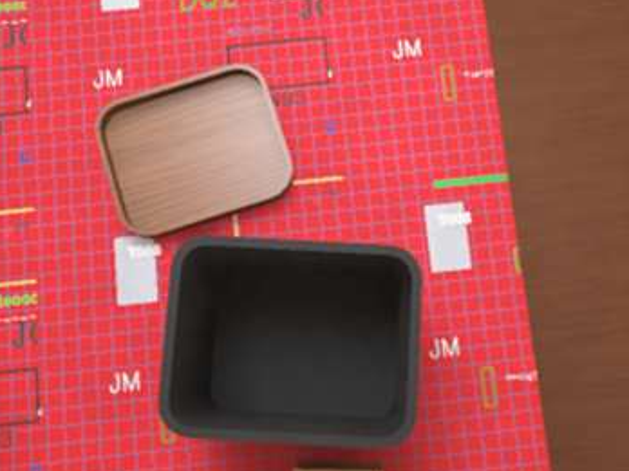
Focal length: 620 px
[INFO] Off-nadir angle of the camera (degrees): 11
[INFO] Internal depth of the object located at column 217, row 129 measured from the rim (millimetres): 13
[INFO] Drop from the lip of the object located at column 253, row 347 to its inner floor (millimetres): 117
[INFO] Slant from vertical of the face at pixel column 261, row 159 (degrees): 90
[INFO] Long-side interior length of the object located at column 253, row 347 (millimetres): 151
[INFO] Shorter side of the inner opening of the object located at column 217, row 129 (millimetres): 116
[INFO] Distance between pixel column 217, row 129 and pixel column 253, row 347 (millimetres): 193
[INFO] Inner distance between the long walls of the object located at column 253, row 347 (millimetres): 117
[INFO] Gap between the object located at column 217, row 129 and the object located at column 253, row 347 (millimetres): 40
